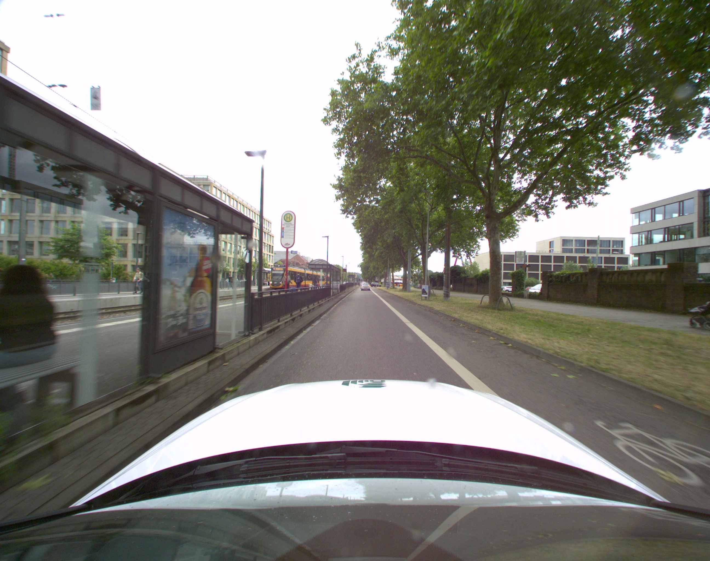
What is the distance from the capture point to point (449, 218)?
20.2 m

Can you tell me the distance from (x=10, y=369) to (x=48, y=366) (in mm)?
209

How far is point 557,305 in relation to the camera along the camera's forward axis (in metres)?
18.3

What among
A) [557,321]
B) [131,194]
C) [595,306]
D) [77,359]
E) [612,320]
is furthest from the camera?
[595,306]

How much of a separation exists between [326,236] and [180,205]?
16653mm

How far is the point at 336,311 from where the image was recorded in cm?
1416

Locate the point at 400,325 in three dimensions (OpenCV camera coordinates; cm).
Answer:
(142, 163, 936)

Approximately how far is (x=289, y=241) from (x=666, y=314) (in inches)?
703

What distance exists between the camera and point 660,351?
5.52 meters

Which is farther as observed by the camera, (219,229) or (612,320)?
(612,320)

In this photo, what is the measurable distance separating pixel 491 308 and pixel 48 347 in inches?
577

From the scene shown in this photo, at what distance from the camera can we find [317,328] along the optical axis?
29.7 feet

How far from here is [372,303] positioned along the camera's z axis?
19514 mm

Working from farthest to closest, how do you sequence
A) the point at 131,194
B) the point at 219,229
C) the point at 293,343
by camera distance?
the point at 293,343 → the point at 219,229 → the point at 131,194

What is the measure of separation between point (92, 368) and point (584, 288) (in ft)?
81.1

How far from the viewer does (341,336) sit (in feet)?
24.8

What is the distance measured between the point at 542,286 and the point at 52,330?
27803 millimetres

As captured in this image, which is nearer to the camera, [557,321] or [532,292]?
[557,321]

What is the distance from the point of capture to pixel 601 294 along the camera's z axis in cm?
1757

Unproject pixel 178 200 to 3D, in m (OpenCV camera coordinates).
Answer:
(-2.48, -1.05, 3.63)

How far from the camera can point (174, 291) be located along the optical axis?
3.53m

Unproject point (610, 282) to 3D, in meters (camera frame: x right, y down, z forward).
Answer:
(16.14, 0.20, 17.12)

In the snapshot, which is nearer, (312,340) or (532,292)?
(312,340)
